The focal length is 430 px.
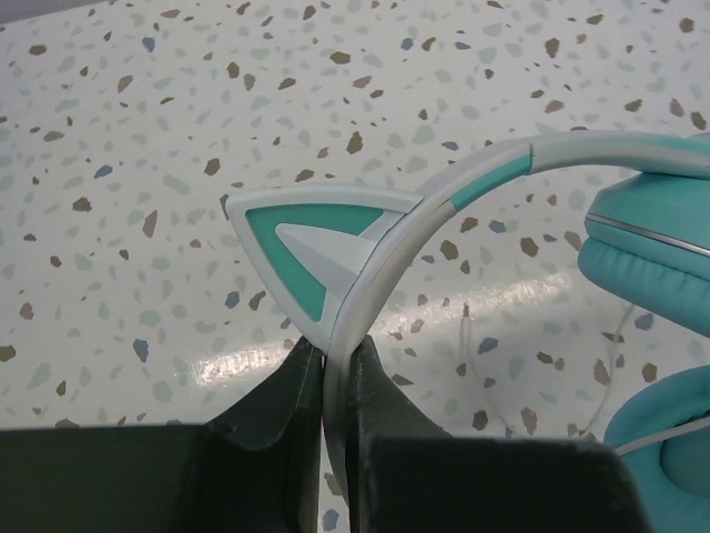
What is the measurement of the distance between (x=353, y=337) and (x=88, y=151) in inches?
17.14

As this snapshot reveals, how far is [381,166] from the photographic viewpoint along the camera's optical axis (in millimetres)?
412

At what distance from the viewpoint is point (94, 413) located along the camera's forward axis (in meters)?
0.36

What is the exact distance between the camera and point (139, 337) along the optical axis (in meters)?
0.38

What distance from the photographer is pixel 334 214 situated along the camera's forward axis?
115mm

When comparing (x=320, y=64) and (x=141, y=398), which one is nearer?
(x=141, y=398)

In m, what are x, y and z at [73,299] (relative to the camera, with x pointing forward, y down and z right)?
(0.389, 0.026, -0.262)

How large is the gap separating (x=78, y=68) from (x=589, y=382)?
0.59 m

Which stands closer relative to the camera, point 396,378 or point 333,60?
point 396,378

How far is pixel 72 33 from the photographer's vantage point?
472 mm

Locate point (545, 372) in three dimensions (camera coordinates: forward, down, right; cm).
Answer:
(35.6, 8.5, 15.1)

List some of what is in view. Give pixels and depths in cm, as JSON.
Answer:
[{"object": "pale headband", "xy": [372, 260], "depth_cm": 11.7}]

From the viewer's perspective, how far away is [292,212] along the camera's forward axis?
115mm

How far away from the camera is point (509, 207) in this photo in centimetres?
39.6

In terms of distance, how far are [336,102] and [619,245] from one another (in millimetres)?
362

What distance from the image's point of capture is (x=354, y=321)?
0.12m

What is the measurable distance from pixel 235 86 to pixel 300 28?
0.314ft

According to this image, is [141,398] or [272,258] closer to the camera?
[272,258]
